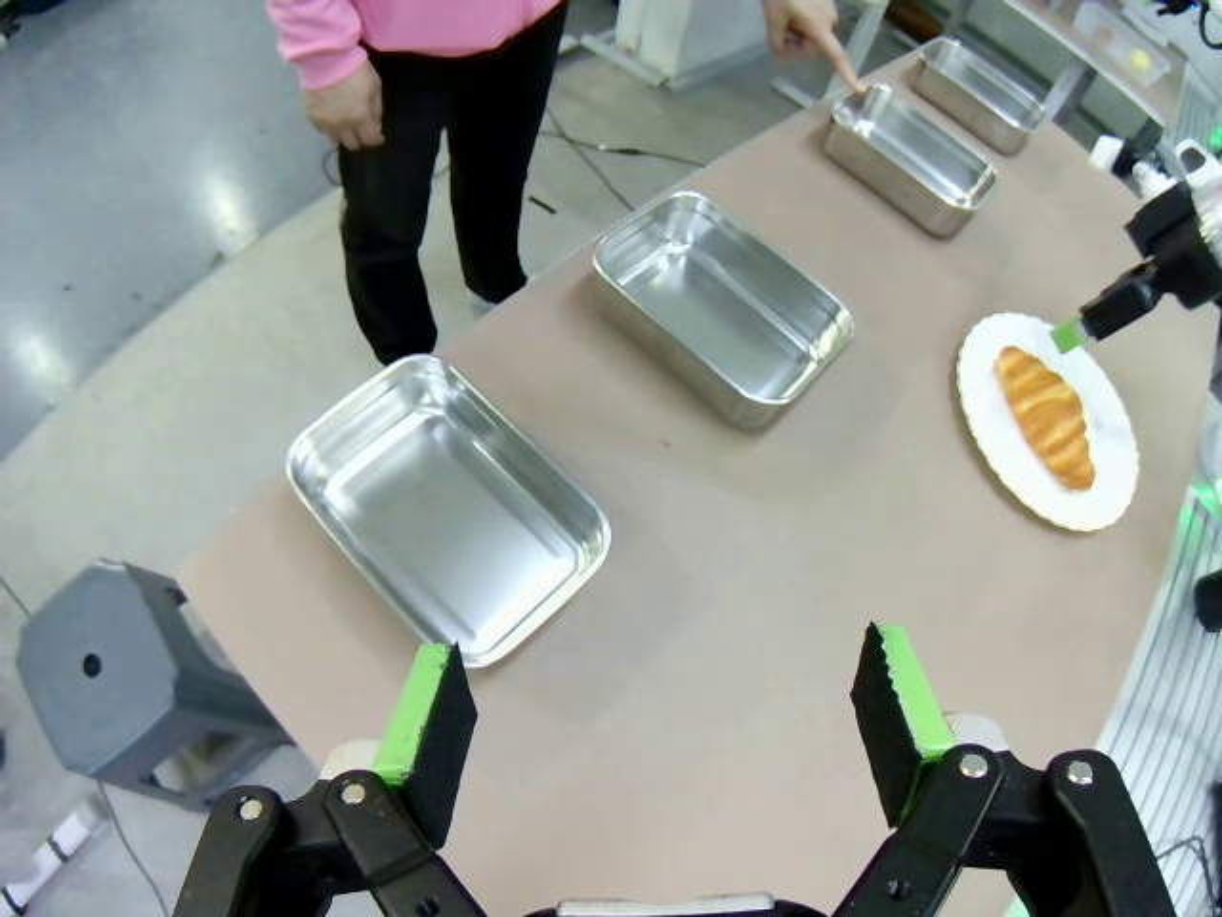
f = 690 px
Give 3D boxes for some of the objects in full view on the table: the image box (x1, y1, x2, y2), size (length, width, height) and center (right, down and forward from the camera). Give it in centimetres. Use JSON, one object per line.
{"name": "rectangular metal tray", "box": [288, 355, 609, 667], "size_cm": [18.4, 12.7, 5.1], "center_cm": [-10.3, 3.3, 42.3]}
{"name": "rectangular metal tray", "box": [594, 191, 853, 428], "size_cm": [18.5, 13.7, 5.3], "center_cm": [7.7, -11.4, 51.7]}

